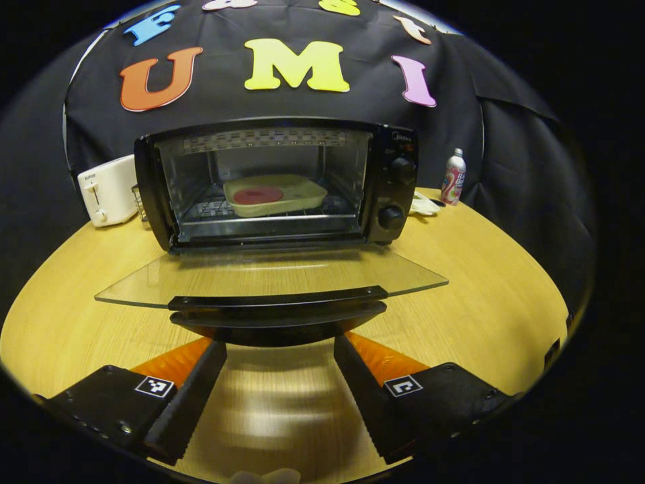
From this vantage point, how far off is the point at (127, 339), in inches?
About 5.0 inches.
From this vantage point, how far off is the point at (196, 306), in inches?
About 3.6 inches.
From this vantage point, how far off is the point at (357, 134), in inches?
About 8.3 inches.
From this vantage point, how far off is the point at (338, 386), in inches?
About 5.3 inches.
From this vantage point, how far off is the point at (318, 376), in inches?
About 5.6 inches.
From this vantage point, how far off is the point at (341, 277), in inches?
About 10.0 inches.
